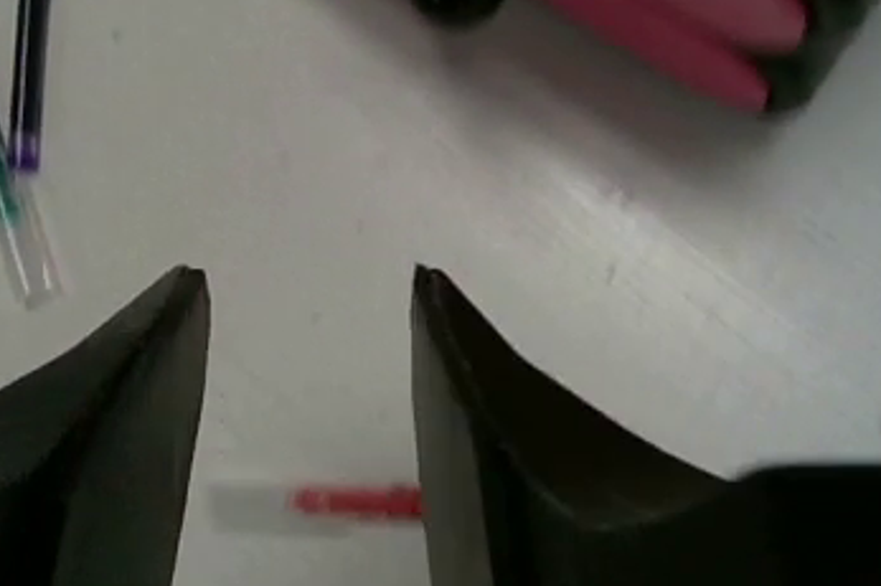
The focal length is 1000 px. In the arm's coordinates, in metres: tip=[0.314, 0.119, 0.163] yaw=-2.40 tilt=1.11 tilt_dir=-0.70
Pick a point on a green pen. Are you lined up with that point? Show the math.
Green pen: pixel (13, 211)
Going straight down, the gripper lands at: (461, 343)
Offset right in the image ≈ -0.154 m
Offset up in the image ≈ 0.045 m
Image right, in the arm's axes = (cos(yaw), sin(yaw)) = (cos(-2.40), sin(-2.40)) = (-0.737, -0.675)
Image up, in the arm's axes = (-sin(yaw), cos(yaw)) = (0.675, -0.737)
Move = offset right × image right + offset up × image up = -0.154 × (-0.737, -0.675) + 0.045 × (0.675, -0.737) = (0.144, 0.071) m
Target = tip + move = (0.314, 0.119) + (0.144, 0.071) = (0.458, 0.190) m
Length of the move = √(0.144² + 0.071²) = 0.161 m
Lined up (within 0.02 m)? 0.161 ≥ 0.02, so no
